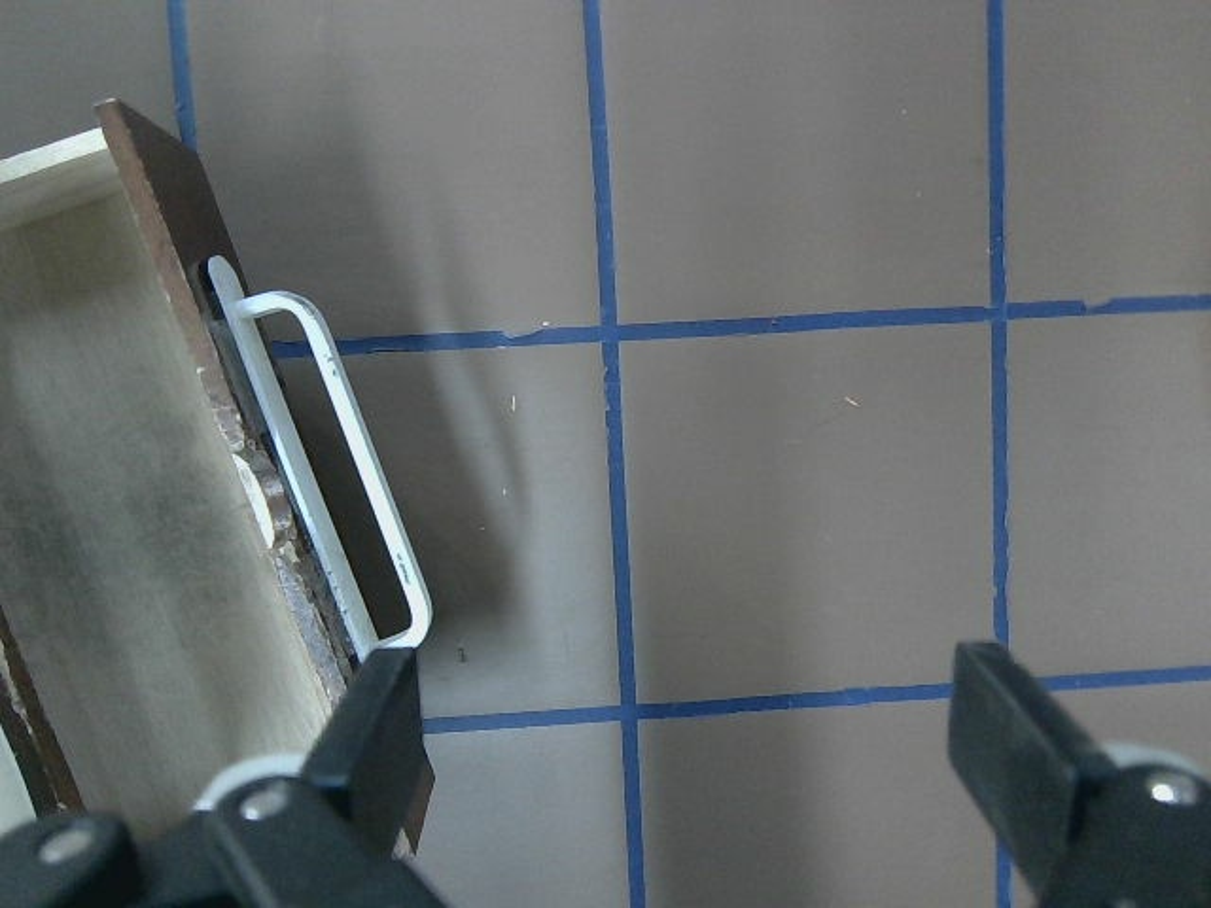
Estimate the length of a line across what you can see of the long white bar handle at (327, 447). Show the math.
Real size ≈ 3.7 cm
Edge pixels: (280, 465), (367, 432)
Size in the image = √((367 − 280)² + (465 − 432)²) = 93 px
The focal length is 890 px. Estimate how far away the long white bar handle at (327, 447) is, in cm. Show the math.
Distance = focal length × real size ÷ size in the image = 890 × 3.7 ÷ 93 = 35.4 cm
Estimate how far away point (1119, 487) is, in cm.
54.8
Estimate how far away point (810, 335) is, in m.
0.53
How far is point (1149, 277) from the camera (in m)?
0.54
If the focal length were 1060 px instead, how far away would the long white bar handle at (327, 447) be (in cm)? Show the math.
Distance = focal length × real size ÷ size in the image = 1060 × 3.7 ÷ 93 = 42.2 cm
